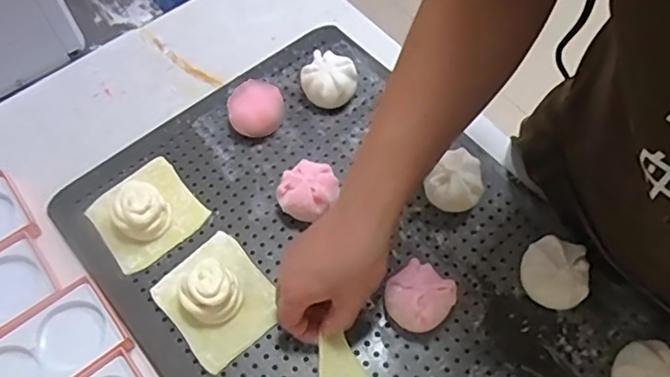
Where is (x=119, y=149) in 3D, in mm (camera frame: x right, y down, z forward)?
(-243, -44, 659)

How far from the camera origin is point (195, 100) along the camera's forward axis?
2.285 feet

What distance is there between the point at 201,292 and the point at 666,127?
38.7 centimetres

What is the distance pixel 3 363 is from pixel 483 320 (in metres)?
0.442

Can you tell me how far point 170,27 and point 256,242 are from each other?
0.333 meters

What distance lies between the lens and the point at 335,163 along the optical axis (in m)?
0.644

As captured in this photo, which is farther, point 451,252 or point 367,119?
point 367,119

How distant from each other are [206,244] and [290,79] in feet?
0.766

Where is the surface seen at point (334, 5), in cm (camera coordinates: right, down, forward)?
(-0.1, -24.2, 77.2)

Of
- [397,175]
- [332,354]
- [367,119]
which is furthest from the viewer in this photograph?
[367,119]

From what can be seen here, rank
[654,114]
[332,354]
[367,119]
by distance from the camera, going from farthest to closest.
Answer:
[367,119], [332,354], [654,114]

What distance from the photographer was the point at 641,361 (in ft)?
1.625

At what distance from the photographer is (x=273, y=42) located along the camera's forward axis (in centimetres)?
73.9

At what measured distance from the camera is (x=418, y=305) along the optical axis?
0.515 meters

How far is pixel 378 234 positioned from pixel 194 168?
274 millimetres

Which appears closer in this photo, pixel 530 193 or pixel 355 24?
pixel 530 193

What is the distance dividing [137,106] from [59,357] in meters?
0.300

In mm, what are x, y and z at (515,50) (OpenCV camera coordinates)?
(138, -106, 447)

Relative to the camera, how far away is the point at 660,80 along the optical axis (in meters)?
0.306

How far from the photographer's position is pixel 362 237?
1.491ft

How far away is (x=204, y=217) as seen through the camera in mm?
613

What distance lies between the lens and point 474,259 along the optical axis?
581 mm

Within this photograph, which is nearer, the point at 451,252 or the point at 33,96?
the point at 451,252
